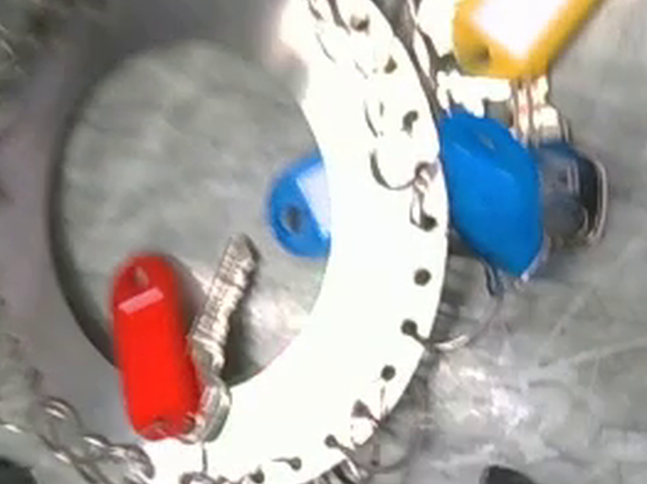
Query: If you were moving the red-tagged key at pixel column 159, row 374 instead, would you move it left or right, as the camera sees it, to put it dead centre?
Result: right
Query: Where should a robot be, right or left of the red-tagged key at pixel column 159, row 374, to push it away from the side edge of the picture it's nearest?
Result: left
